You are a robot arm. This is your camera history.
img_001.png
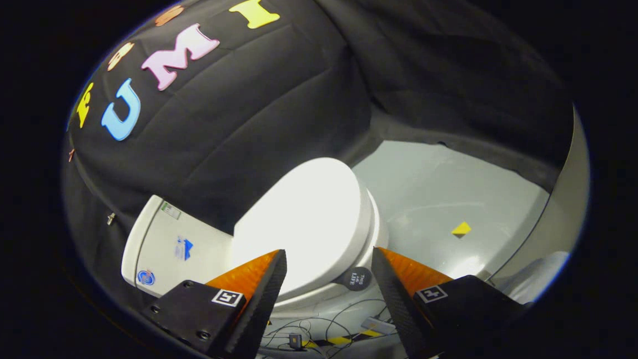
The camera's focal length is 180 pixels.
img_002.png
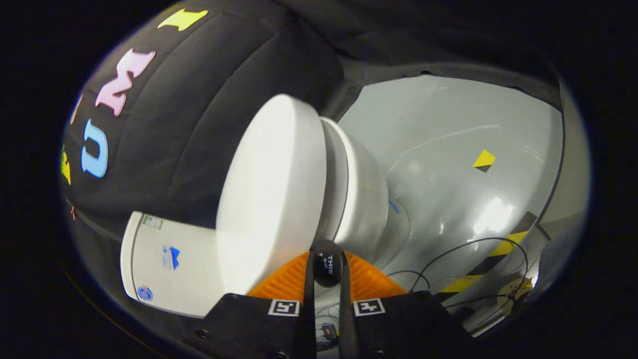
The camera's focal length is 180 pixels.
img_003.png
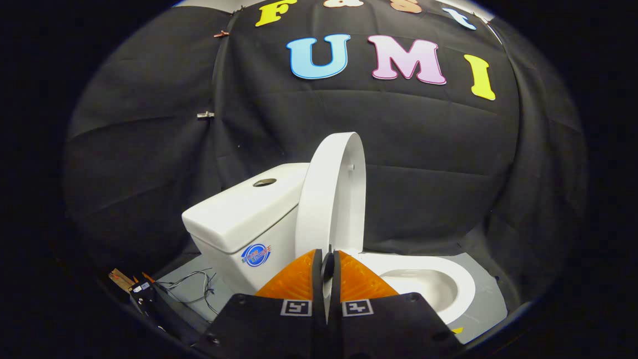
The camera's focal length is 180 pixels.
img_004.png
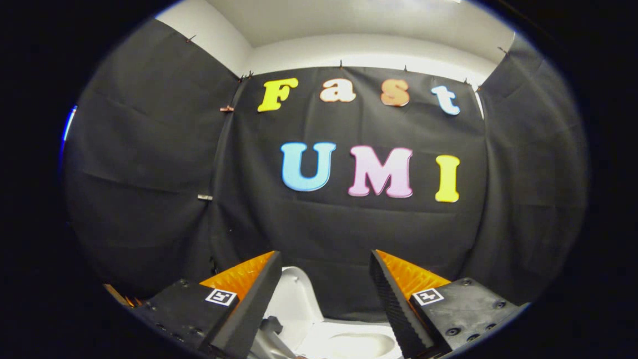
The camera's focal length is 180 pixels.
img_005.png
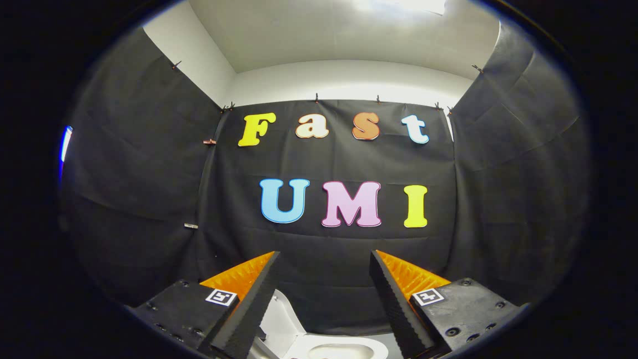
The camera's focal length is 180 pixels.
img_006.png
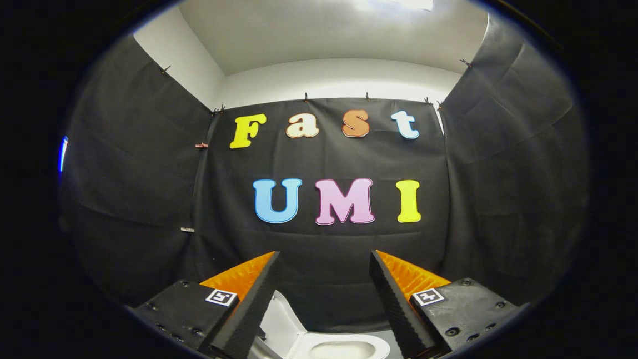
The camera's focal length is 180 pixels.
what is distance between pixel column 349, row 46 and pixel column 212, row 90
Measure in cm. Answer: approx. 201.6 centimetres
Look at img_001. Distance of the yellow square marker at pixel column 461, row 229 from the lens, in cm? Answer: approx. 35.5 centimetres
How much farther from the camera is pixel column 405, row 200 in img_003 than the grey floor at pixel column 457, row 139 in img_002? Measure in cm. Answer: 44.1 centimetres
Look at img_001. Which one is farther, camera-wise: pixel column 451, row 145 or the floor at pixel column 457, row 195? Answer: pixel column 451, row 145
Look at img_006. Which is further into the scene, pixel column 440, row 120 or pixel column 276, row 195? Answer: pixel column 440, row 120
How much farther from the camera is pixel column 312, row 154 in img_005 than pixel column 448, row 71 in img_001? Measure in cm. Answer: 77.5 centimetres
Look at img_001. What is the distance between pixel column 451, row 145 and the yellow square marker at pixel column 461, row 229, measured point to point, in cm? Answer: approx. 38.5 centimetres
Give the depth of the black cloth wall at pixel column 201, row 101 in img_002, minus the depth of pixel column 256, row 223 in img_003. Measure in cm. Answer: 31.7 centimetres
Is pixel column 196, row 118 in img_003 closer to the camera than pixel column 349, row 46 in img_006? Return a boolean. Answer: true
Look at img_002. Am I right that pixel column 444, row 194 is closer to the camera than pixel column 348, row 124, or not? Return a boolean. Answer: true
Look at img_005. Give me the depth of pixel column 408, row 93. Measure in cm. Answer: approx. 158.0 centimetres
